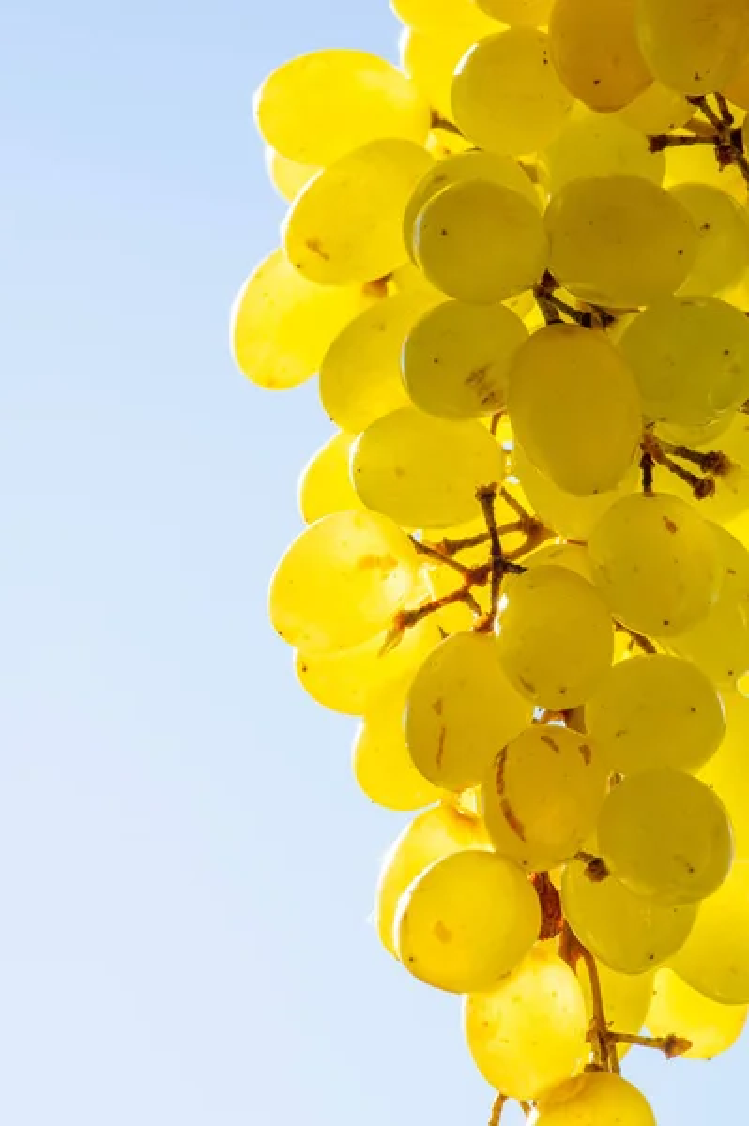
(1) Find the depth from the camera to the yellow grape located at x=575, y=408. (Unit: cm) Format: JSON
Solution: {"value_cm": 27.5}
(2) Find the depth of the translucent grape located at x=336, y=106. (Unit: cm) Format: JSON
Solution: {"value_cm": 33.0}
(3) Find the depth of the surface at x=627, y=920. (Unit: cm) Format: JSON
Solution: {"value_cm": 27.6}
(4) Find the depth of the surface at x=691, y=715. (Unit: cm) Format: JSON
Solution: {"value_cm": 27.6}
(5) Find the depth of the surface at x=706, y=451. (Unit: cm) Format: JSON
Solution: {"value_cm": 30.2}
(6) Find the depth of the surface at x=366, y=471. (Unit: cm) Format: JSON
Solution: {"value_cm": 30.0}
